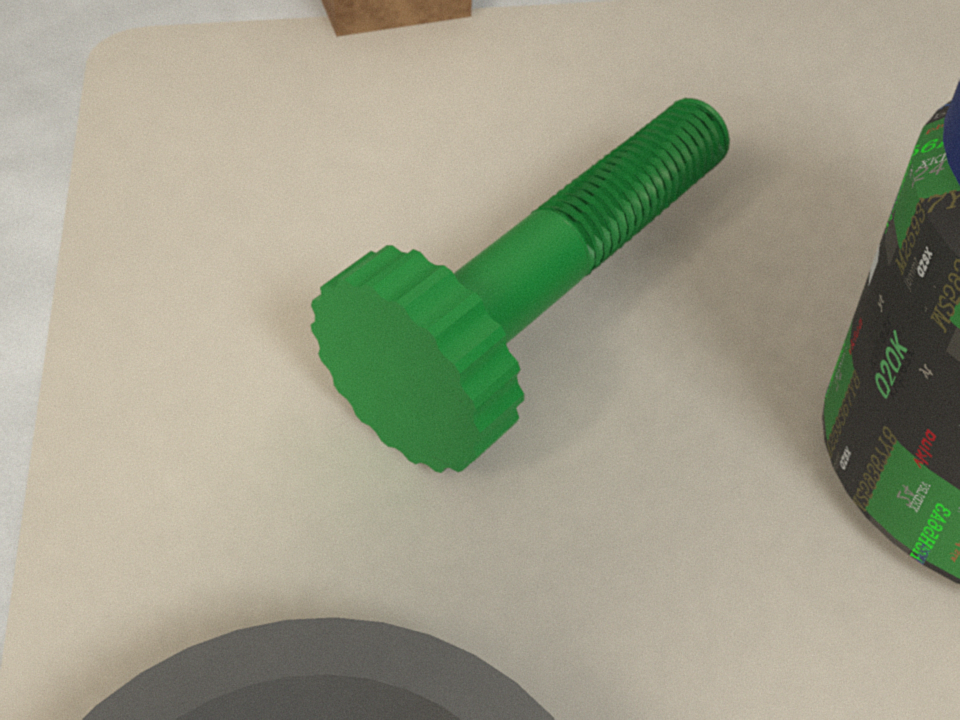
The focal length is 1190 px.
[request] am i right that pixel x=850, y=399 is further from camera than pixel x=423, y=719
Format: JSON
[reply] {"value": true}
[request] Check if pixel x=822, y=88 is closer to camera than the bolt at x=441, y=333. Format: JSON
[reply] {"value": false}
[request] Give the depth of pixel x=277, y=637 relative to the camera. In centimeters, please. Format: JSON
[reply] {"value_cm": 20.4}
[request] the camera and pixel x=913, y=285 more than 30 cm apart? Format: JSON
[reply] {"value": false}
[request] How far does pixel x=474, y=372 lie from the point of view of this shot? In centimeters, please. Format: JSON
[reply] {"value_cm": 23.0}
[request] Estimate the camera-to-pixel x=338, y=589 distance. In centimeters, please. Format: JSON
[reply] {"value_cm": 23.9}
